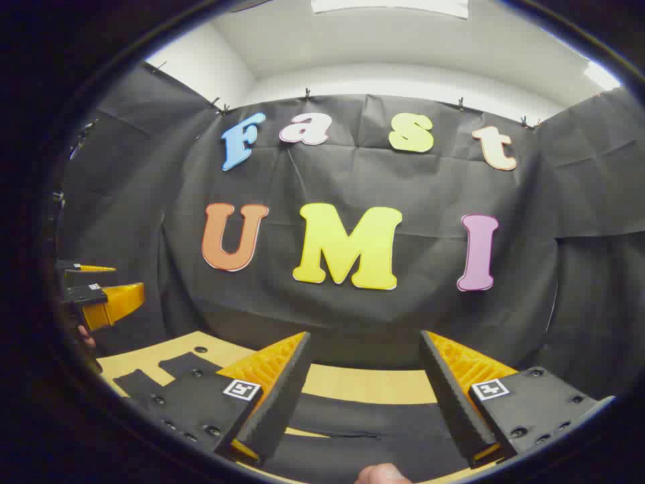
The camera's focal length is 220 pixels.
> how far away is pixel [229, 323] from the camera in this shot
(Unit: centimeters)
70.4 centimeters.
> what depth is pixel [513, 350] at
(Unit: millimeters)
520 millimeters.
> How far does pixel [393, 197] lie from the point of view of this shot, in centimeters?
72.0 centimeters.
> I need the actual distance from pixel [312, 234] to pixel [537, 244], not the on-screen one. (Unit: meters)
0.928 meters.
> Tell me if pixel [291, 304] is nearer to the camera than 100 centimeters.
Yes.
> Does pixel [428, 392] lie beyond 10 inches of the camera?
Yes.
